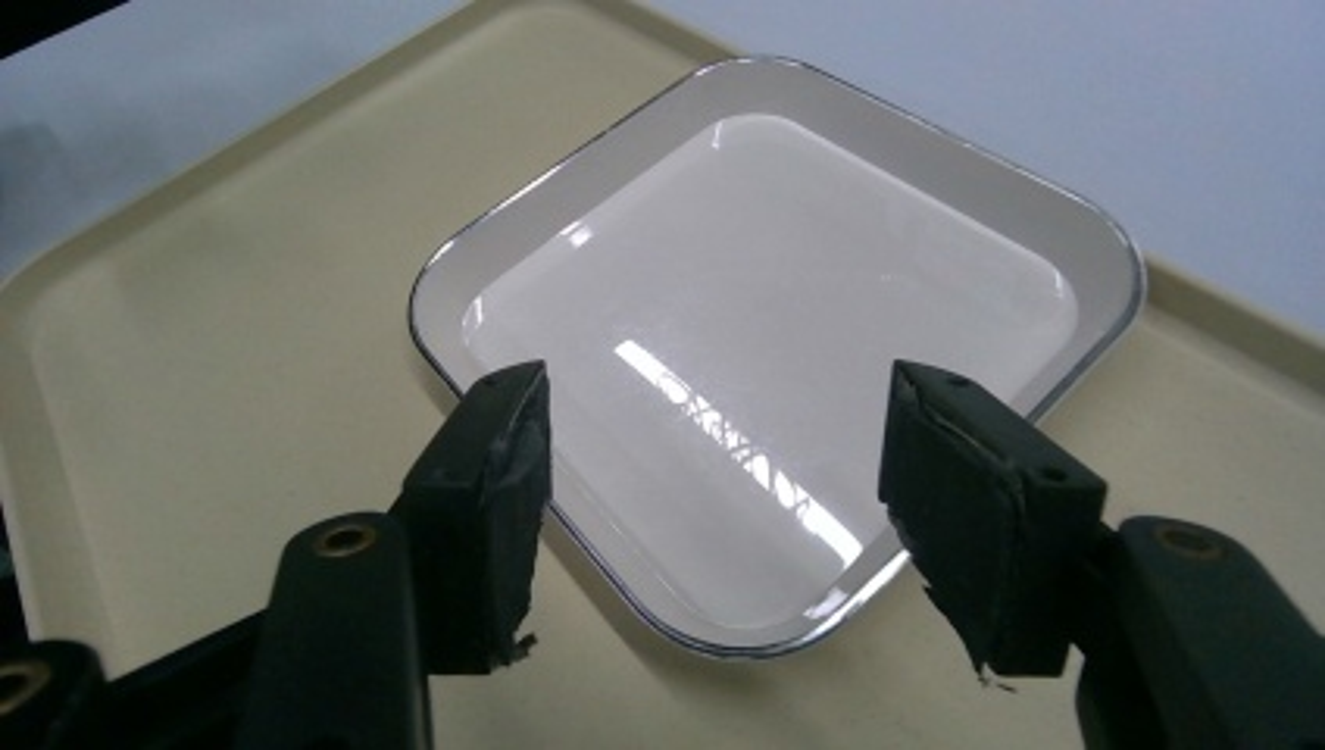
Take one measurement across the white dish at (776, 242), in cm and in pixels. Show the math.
True size ~ 15.4 cm
Edges: (559, 518), (942, 136)
Size in pixels = sqrt((942 - 559)**2 + (518 - 136)**2) = 541 px
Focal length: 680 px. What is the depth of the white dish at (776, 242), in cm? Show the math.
Distance from the camera = focal length * true size / size in pixels = 680 * 15.4 / 541 = 19.4 cm
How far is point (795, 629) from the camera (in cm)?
14.8
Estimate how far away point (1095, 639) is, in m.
0.067
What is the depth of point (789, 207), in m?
0.211
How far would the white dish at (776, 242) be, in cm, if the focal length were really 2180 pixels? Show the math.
Distance from the camera = focal length * true size / size in pixels = 2180 * 15.4 / 541 = 62.1 cm
